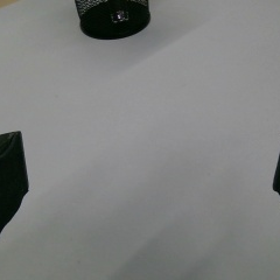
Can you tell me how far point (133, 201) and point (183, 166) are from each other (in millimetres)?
41

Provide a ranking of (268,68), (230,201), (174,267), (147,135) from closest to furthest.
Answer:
(174,267) < (230,201) < (147,135) < (268,68)

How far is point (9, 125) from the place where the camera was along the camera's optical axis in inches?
7.92

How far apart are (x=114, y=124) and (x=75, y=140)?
1.27 inches

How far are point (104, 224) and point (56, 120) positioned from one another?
0.316ft

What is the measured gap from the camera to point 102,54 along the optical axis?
255 mm

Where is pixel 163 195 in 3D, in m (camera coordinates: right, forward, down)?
(0.015, 0.156, 0.034)

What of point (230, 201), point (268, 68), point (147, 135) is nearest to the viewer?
point (230, 201)

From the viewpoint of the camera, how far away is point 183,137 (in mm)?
183

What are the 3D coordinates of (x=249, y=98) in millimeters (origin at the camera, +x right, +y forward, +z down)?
(87, 204, -33)

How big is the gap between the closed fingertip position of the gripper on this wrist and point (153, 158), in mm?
63

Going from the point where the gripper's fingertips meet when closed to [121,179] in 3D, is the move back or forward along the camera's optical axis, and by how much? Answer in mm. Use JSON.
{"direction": "forward", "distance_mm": 53}

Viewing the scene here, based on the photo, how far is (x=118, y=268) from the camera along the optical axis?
0.432ft

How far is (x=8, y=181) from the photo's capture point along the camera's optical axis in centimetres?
8.0

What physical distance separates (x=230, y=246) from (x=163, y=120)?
0.10 meters

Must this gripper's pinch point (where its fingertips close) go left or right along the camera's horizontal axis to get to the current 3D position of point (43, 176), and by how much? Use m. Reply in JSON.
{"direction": "left", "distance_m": 0.072}

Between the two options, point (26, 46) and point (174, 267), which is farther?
point (26, 46)

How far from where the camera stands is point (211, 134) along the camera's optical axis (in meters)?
0.18

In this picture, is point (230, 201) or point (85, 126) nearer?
point (230, 201)

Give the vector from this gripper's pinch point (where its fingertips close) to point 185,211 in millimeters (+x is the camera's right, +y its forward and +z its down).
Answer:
(19, 37, 40)

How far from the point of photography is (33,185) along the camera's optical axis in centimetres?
16.6

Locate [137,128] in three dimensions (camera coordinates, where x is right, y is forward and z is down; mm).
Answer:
(-2, 191, -8)

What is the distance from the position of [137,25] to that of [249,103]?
148 millimetres

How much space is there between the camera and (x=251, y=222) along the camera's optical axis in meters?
0.14

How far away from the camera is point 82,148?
18.2 centimetres

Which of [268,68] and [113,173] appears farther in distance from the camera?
[268,68]

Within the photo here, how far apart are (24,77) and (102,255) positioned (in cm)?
18.5
